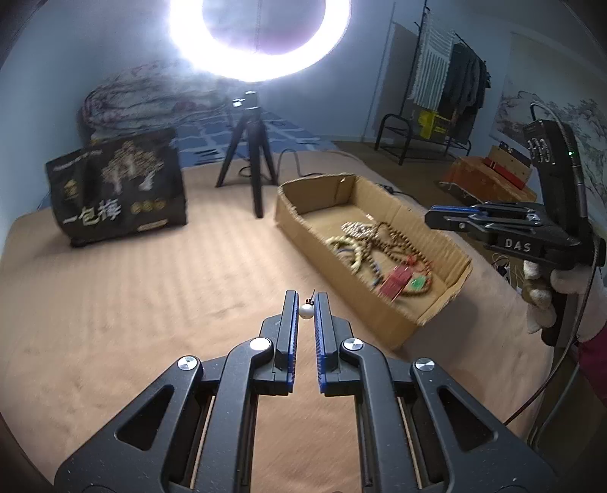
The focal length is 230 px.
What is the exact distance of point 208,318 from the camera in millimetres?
221

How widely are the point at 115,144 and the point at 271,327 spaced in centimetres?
31.5

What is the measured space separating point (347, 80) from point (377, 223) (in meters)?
1.79

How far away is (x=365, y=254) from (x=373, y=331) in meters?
0.11

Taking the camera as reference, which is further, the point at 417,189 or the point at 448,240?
the point at 417,189

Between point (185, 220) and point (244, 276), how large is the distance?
0.14 meters

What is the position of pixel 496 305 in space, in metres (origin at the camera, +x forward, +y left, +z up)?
(0.284, -0.323, -0.110)

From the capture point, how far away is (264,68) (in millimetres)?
273

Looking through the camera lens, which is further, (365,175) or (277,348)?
(365,175)

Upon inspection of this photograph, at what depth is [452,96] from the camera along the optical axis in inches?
60.96

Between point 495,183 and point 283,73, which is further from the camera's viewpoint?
point 495,183

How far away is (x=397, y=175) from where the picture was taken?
1551mm

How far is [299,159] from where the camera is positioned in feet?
1.90

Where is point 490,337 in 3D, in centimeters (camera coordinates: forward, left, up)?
(23.5, -27.0, -14.2)

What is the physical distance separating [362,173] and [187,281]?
1.646 feet

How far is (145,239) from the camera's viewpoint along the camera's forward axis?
28.8 cm

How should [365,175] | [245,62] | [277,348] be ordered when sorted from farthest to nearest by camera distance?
[365,175] > [245,62] > [277,348]

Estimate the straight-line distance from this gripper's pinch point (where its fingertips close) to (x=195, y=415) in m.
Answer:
0.09

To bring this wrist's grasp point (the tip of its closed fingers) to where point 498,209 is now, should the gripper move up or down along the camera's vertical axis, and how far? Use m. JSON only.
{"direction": "up", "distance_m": 0.063}

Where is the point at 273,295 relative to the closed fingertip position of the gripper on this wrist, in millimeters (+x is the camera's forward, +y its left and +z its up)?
(128, 34, -28)

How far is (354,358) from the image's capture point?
0.234 feet

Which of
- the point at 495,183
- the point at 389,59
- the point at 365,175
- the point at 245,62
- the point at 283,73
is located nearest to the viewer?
the point at 245,62

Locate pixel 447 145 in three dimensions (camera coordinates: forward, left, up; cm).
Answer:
(200.1, -151.4, 100.5)

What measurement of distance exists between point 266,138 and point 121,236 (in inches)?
11.54

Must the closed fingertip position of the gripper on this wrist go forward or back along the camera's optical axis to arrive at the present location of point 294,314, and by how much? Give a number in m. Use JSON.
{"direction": "back", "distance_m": 0.031}

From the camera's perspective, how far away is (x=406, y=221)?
1.130ft

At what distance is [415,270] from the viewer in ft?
1.02
